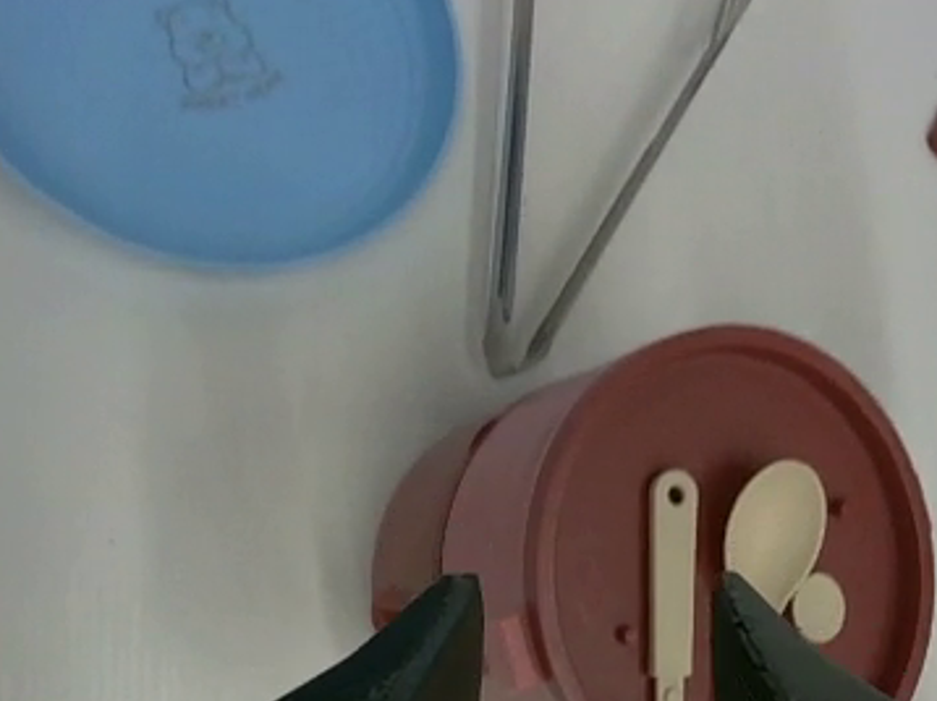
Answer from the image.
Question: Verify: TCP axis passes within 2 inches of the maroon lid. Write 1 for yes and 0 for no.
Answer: 0

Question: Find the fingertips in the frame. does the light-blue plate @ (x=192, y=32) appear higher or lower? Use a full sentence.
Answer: In the frame, the light-blue plate @ (x=192, y=32) appears higher than the fingertips.

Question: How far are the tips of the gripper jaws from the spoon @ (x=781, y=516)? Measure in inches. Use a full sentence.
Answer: The distance separating the spoon @ (x=781, y=516) from the fingertips is 6 inches.

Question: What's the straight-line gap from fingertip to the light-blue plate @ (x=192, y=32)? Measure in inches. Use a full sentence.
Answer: The gap between the jaw tips and the light-blue plate is about 14 inches.

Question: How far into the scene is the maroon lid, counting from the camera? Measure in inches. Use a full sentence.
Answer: Seen from the camera, the maroon lid lies at a depth of 12 inches.

